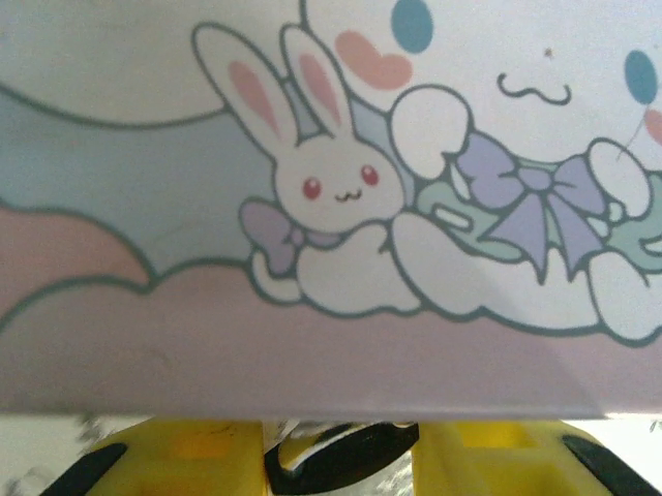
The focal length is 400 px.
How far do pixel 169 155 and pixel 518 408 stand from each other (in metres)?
0.078

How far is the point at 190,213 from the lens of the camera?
0.068 metres

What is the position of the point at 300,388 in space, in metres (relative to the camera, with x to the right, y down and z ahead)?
(-0.006, 0.024, 0.069)

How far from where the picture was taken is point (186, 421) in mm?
69

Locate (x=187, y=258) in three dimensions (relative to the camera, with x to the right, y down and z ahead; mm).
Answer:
(-25, 2, 68)

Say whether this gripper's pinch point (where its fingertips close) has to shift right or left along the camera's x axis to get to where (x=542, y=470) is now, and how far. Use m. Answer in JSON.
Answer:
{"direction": "right", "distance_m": 0.028}

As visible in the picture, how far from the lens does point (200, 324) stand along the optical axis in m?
0.067

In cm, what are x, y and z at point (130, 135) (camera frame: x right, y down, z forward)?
(-3.4, -1.9, 6.7)

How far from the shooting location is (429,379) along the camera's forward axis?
0.073m

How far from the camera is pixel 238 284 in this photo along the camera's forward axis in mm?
69

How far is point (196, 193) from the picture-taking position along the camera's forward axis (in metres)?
0.069

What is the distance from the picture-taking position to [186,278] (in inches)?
2.65

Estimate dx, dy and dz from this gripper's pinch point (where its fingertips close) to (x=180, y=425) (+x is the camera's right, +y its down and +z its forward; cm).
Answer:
(-2.8, -0.4, -2.4)

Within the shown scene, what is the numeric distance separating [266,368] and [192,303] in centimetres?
1.6

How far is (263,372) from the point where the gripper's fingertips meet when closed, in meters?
0.032

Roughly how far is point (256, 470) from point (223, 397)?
0.013 m

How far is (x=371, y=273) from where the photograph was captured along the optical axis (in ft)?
0.242

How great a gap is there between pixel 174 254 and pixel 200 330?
0.52 inches

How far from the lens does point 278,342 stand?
0.069 metres
